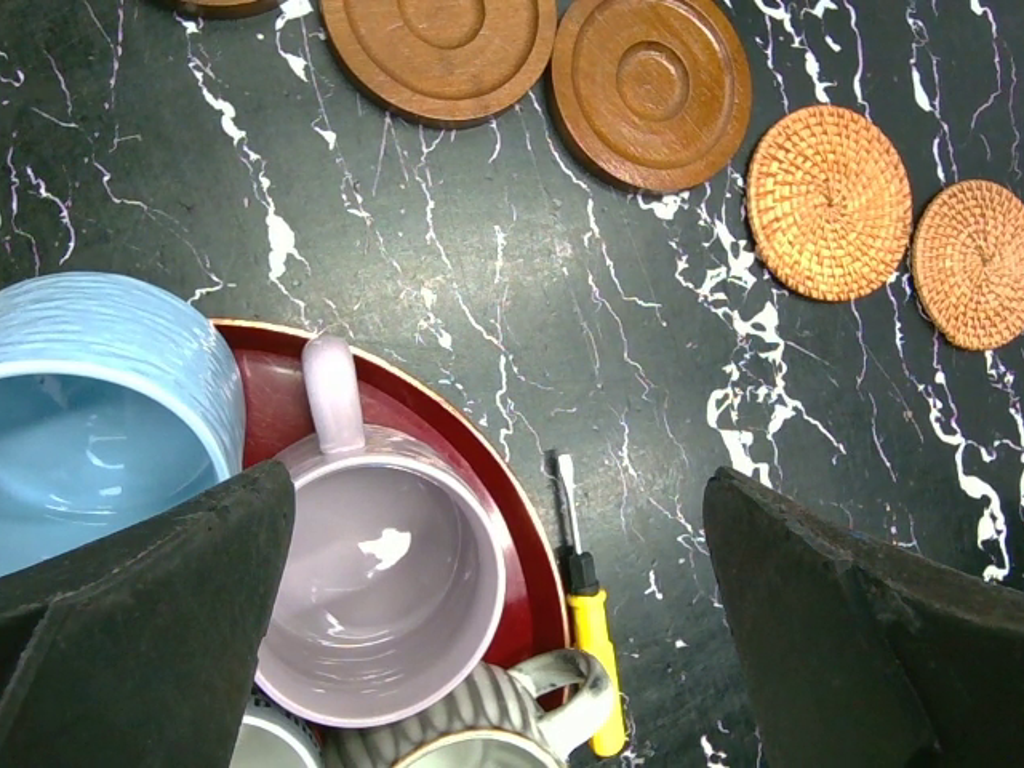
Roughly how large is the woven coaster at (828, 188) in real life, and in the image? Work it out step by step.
True span: about 10.6 cm
Opposite edges: (829, 106), (829, 300)
Span in the image = 300 - 106 = 194 px
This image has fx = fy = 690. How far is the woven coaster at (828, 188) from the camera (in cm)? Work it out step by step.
Distance = focal length * true span / span in the image = 690 * 10.6 / 194 = 37.7 cm
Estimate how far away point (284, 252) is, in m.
0.305
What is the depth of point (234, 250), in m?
0.299
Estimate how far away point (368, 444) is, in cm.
23.6
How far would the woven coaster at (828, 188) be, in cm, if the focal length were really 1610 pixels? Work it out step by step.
Distance = focal length * true span / span in the image = 1610 * 10.6 / 194 = 88.0 cm
